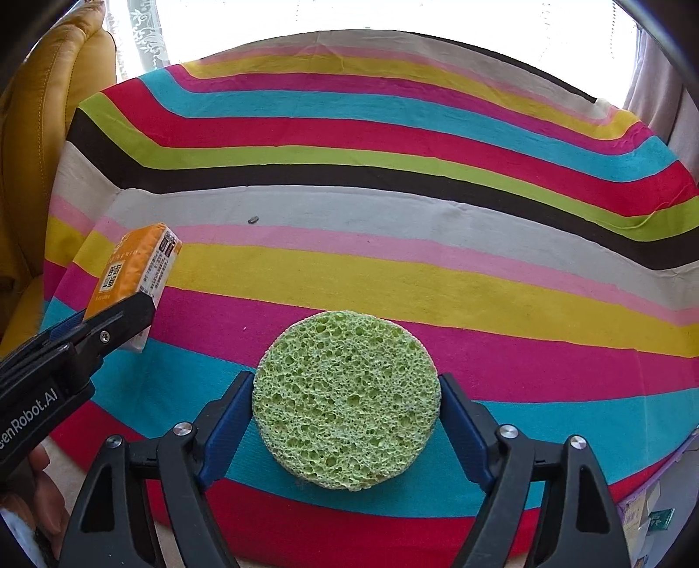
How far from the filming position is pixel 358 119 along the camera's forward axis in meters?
0.295

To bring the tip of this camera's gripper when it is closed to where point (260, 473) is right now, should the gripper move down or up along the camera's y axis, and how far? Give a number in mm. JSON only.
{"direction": "down", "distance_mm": 48}

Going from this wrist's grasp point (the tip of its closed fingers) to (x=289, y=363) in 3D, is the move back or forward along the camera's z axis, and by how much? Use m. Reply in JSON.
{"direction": "back", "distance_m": 0.019}

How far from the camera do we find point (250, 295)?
0.546ft

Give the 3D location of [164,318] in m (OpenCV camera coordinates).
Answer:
(-0.127, 0.011, 0.159)

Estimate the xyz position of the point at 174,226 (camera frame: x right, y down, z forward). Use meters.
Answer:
(-0.164, -0.072, 0.214)

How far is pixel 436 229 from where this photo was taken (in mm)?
195

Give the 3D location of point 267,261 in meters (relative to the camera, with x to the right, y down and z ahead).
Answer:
(-0.054, -0.028, 0.181)

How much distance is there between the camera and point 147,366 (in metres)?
0.140

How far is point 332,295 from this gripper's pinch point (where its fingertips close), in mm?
54

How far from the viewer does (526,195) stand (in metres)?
0.229

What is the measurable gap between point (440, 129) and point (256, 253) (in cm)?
28.9

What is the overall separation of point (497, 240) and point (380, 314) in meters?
0.122

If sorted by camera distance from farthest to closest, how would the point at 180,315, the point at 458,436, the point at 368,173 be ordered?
the point at 368,173
the point at 180,315
the point at 458,436

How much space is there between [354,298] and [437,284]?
55 millimetres

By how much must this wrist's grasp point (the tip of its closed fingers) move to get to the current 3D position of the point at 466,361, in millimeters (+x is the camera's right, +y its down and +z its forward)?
(67, -3, 9)

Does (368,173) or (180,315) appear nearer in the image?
(180,315)

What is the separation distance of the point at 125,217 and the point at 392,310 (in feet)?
1.006

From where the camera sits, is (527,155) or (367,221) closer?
(367,221)

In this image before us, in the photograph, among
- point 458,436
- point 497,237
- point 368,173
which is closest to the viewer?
point 458,436

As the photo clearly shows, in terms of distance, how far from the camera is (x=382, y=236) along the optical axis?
191mm

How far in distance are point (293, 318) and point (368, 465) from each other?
0.311 ft

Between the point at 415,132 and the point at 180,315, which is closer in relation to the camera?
the point at 180,315

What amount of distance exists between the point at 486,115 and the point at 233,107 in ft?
1.238

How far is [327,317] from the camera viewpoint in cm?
11.9

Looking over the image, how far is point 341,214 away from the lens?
206 mm

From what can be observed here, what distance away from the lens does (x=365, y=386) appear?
4.07 inches
